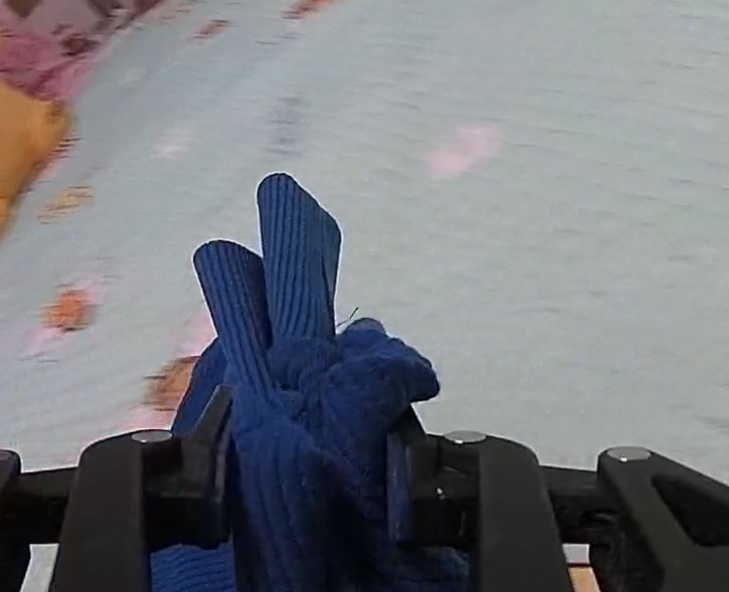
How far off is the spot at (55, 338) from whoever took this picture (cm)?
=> 71.2 centimetres
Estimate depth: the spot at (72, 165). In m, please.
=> 1.125 metres
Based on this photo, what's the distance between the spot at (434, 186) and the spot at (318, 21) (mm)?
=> 420 millimetres
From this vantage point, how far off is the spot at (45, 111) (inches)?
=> 51.8 inches
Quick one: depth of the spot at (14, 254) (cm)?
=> 102.7 centimetres
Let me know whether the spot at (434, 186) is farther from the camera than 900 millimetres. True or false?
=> False
